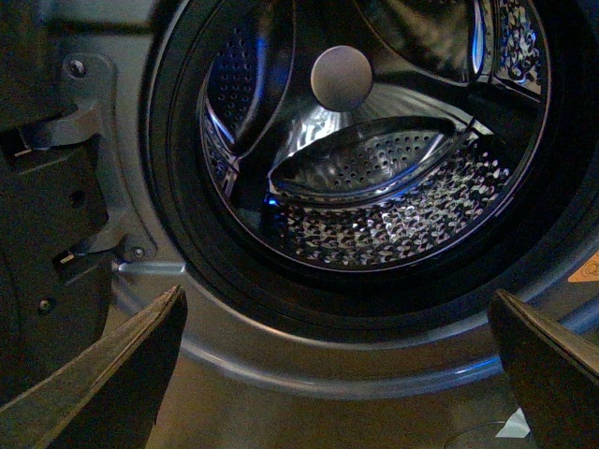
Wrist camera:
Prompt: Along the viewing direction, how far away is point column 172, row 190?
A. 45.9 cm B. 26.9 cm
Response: B. 26.9 cm

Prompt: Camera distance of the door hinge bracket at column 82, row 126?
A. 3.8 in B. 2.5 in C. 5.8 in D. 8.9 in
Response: D. 8.9 in

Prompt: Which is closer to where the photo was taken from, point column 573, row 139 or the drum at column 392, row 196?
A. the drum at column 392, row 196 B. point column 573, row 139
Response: B. point column 573, row 139

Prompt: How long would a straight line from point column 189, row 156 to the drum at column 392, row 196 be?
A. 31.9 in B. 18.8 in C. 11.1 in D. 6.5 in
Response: B. 18.8 in

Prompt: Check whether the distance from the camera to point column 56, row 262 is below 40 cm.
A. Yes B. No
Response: A. Yes

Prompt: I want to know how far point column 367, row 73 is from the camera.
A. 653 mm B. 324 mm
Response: A. 653 mm

